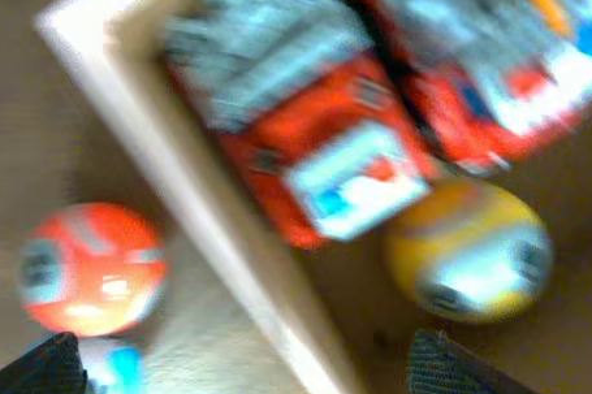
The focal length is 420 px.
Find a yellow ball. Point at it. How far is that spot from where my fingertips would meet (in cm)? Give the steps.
Where the fingertips would meet: at (246, 353), depth ~ 9.5 cm
Yellow ball: at (466, 243), depth ~ 15.5 cm
Ahead = object depth - fingertip depth = 15.5 - 9.5 = 6.0 cm
Right of the fingertips ~ 8.0 cm
Down from the fingertips ~ -1.9 cm
Distance = sqrt(ahead**2 + right**2 + down**2) = sqrt(6.0**2 + 8.0**2 + (-1.9)**2) = 10.2 cm
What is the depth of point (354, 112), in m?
0.129
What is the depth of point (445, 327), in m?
0.214
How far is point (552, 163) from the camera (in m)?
0.198
